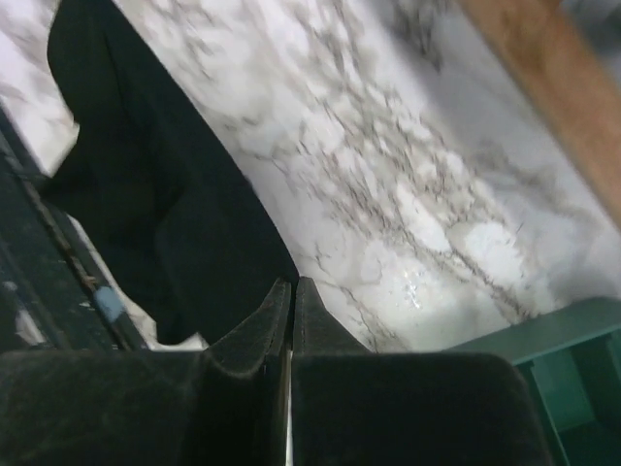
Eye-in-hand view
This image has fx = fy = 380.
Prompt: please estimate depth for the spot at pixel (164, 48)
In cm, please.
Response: 36.6 centimetres

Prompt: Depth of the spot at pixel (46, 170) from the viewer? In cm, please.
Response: 37.8 centimetres

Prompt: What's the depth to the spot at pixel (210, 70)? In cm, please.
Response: 36.4 centimetres

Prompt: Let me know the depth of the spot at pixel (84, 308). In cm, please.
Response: 38.2 centimetres

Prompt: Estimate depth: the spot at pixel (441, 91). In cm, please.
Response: 35.0 centimetres

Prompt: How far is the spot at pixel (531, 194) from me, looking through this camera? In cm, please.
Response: 34.7 centimetres

